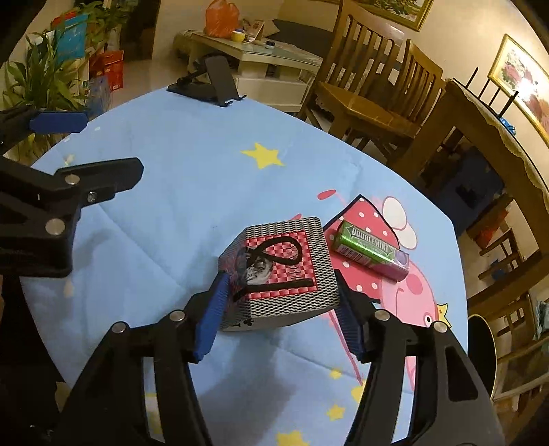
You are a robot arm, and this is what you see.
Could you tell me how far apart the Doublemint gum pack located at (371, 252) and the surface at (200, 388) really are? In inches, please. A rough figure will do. 7 in
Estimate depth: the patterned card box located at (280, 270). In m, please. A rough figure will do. 0.10 m
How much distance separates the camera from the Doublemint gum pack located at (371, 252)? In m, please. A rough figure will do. 0.17 m
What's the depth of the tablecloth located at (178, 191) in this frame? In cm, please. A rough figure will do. 18 cm
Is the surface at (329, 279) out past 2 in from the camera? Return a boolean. true
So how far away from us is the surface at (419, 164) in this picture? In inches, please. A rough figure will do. 26 in
